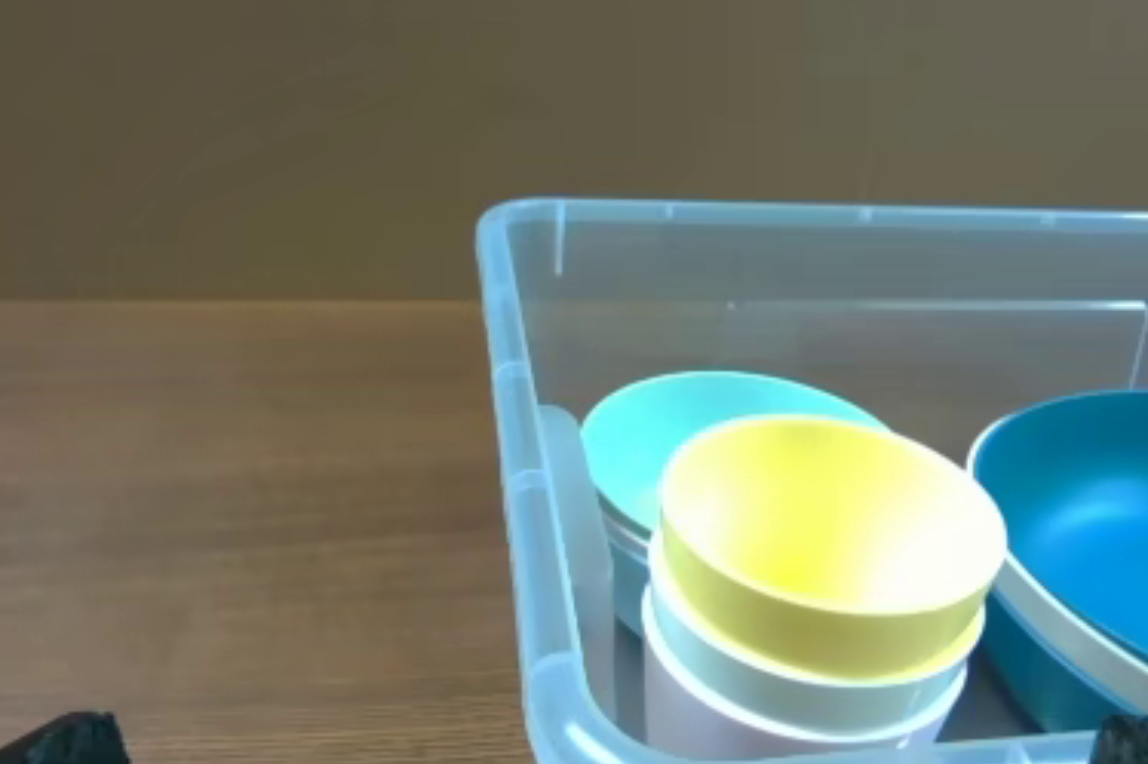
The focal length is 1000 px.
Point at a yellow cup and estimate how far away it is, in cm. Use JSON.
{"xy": [830, 529], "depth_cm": 23.4}
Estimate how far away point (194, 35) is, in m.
0.519
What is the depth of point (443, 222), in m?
0.593
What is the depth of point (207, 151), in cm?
55.0
